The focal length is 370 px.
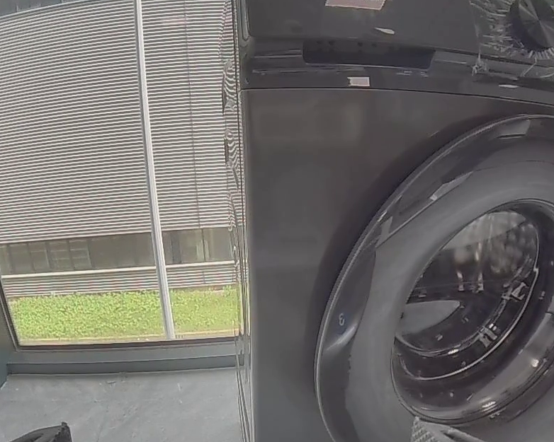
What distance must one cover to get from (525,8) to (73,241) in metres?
1.078

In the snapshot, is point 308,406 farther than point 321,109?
Yes

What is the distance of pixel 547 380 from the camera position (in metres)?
0.478

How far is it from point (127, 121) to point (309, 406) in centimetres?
81.4

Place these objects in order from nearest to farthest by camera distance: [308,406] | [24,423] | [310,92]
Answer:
[310,92], [308,406], [24,423]

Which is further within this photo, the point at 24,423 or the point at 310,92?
the point at 24,423

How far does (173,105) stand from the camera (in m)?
0.911

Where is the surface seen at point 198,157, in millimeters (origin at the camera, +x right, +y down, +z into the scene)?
(-204, -170, 956)

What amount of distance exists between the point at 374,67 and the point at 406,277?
0.194 m

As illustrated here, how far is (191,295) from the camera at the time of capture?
1050mm

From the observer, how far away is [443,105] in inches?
12.82

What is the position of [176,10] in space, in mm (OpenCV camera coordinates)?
(-244, -543, 850)

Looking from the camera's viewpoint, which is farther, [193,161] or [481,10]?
[193,161]

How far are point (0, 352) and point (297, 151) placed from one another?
1.118m

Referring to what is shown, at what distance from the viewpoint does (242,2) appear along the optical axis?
0.274 metres

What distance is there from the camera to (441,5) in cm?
30.1

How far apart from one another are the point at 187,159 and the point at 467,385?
0.804 metres

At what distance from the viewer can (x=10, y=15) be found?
30.03 inches

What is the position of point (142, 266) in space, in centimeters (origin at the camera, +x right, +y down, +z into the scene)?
(-38.3, 13.0, 100.4)

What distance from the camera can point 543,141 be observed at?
36.0 centimetres

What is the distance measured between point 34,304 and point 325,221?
1.039 m

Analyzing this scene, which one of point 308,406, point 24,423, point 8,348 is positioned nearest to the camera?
point 308,406

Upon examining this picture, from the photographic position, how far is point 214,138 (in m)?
0.950
